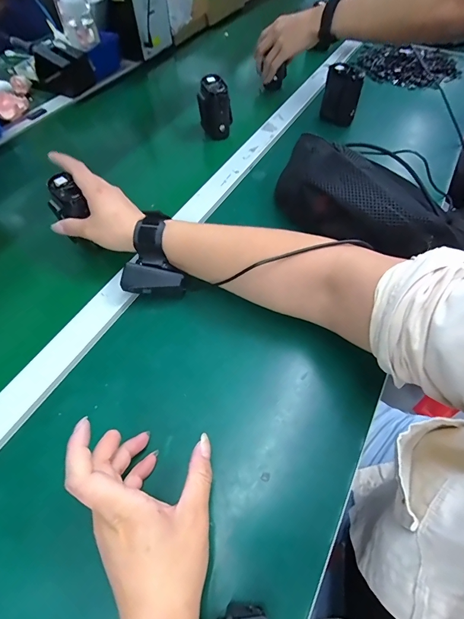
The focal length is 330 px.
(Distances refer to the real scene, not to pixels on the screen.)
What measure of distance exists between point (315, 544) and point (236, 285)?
0.253m

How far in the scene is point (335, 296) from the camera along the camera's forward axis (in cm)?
32.5

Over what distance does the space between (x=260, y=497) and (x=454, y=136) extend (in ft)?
2.266

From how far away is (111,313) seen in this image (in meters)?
0.401

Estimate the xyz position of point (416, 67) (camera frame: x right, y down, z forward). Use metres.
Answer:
(0.414, -0.541, 0.750)

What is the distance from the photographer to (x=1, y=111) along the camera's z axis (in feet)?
2.119

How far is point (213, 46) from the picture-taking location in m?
1.013

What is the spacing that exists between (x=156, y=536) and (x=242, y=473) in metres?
0.105

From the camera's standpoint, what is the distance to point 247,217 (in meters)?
0.516

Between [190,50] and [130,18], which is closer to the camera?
[130,18]

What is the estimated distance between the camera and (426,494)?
231 mm

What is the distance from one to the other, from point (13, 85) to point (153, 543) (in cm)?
89.2

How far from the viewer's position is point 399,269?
27.1 cm

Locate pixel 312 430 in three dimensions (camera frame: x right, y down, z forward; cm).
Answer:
(7.8, 11.7, 32.4)

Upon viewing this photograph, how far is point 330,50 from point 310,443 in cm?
96.4

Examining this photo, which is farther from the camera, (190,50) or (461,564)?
(190,50)

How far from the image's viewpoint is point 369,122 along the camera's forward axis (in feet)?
2.550

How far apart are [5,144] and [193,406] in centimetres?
66.3

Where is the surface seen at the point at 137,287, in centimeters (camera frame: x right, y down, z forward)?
(-10.9, -2.6, 38.8)

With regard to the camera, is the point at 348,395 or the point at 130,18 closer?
the point at 348,395

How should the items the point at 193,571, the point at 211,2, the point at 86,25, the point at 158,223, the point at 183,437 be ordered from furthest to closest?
1. the point at 211,2
2. the point at 86,25
3. the point at 158,223
4. the point at 183,437
5. the point at 193,571

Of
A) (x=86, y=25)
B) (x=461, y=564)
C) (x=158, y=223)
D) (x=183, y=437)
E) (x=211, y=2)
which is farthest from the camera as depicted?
(x=211, y=2)

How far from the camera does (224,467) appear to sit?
0.997 ft
